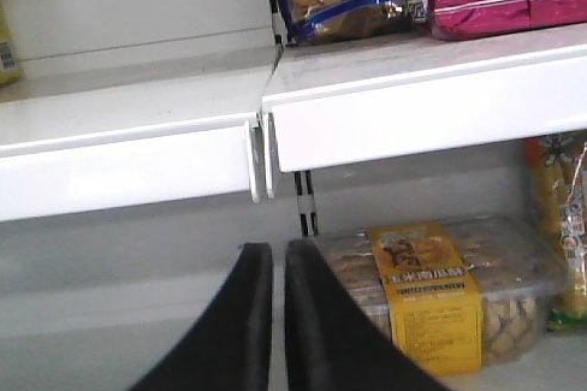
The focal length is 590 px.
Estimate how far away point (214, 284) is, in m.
0.666
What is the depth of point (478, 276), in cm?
50.0
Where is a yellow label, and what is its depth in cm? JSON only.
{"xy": [434, 297], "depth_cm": 47.9}
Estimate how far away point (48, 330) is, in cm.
69.0
